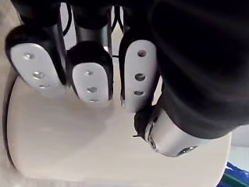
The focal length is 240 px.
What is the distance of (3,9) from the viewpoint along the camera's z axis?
11.3 centimetres

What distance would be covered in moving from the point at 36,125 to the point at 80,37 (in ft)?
0.17

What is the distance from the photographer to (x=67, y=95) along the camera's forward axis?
12.4 centimetres

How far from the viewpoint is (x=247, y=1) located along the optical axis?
0.04 metres

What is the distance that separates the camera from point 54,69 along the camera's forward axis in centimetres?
10.4

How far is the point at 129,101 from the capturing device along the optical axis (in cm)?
11.8

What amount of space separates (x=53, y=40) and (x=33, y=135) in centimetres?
5.4

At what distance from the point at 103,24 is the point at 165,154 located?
67 mm

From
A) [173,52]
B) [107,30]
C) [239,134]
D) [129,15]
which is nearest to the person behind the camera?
[173,52]

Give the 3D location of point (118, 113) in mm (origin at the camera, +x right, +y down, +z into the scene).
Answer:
(-3, 11, 124)

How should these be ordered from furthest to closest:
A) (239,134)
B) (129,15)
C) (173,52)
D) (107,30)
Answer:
(239,134) → (107,30) → (129,15) → (173,52)

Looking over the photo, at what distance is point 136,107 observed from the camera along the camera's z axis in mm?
121

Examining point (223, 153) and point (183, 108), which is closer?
point (183, 108)

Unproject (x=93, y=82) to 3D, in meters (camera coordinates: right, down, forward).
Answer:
(-0.015, -0.005, 0.112)

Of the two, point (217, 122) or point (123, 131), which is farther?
point (123, 131)

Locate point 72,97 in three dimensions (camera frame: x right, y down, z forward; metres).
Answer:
(-0.028, 0.002, 0.125)

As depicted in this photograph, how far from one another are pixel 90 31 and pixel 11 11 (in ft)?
0.13

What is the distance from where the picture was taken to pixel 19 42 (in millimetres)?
88

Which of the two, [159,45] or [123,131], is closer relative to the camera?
[159,45]

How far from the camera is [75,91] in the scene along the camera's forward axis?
4.77 inches

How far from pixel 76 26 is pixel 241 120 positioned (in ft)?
0.29

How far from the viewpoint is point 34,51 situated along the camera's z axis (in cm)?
9.3

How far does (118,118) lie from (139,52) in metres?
0.04
